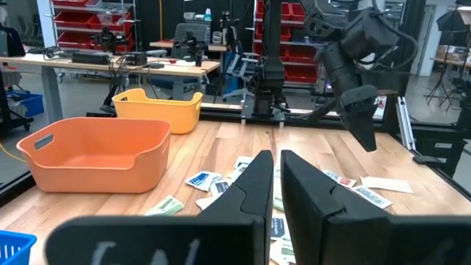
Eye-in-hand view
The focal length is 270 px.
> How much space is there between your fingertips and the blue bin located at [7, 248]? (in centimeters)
The gap is 30.3 centimeters.
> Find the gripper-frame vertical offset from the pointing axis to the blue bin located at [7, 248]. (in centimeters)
Move 14.9 centimeters down.
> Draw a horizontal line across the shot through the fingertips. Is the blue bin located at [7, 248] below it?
Yes.
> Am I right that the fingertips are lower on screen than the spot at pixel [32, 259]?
No.
